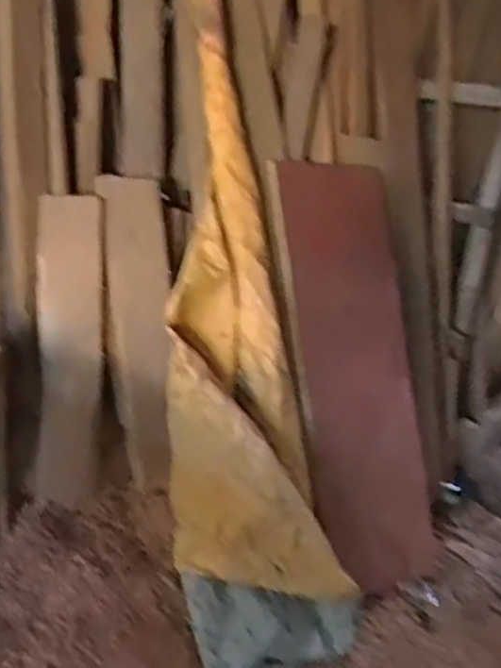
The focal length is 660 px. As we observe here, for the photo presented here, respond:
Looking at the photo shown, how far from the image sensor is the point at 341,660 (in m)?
1.58

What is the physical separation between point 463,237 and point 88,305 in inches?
48.19

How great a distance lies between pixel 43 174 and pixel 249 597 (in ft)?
3.94

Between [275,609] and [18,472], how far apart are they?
2.361 ft

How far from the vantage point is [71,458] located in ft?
5.51

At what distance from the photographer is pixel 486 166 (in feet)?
8.46

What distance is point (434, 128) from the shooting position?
2.48m

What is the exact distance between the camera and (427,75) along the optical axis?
8.511 ft

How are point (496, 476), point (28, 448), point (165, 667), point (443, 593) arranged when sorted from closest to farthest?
point (165, 667) → point (28, 448) → point (443, 593) → point (496, 476)

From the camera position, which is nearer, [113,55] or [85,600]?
[85,600]

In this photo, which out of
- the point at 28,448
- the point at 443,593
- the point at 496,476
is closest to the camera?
the point at 28,448

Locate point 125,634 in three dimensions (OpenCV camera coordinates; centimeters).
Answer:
(-29.6, 70.8, 153.0)

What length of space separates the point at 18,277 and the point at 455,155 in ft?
5.73

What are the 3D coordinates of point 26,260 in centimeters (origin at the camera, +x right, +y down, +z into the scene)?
(-58.4, -19.1, 171.0)

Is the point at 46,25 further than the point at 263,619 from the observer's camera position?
Yes

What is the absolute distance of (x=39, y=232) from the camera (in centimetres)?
172.4

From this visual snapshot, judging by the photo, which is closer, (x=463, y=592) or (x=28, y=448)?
(x=28, y=448)

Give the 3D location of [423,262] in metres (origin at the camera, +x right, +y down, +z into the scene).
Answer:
(0.631, -0.260, 2.425)

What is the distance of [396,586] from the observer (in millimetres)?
1808

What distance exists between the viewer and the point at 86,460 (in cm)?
168.8

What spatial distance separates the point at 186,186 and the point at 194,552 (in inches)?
40.43

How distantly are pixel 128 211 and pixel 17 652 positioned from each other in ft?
3.59

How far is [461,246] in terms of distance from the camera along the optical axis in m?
2.19
